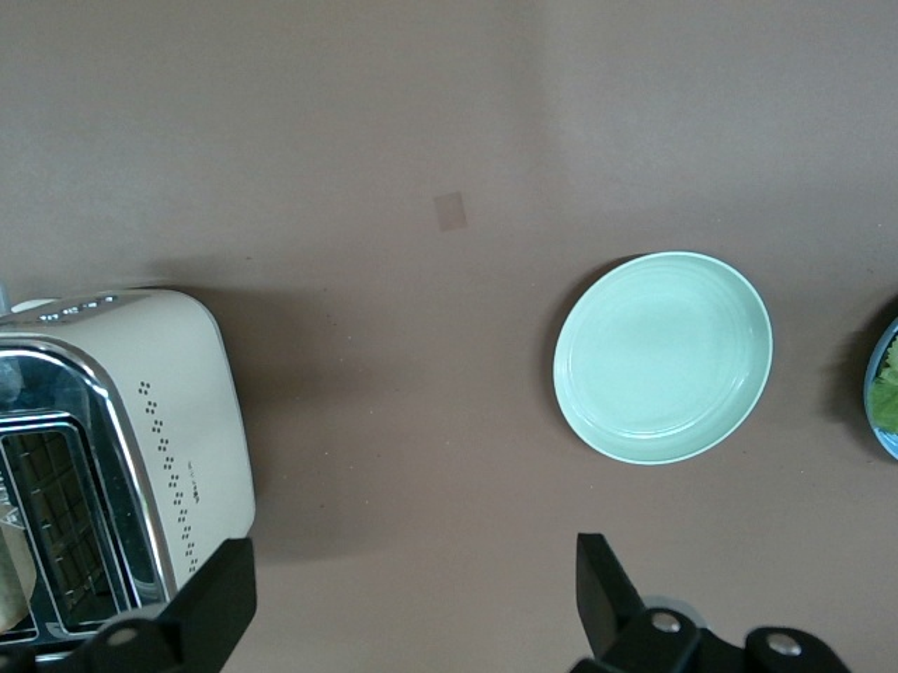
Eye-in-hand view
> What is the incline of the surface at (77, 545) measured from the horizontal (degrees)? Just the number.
85
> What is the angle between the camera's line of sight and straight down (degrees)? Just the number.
15
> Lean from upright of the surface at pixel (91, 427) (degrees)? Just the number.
85
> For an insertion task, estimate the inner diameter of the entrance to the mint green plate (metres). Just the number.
0.19
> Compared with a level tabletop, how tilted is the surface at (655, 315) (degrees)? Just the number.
2
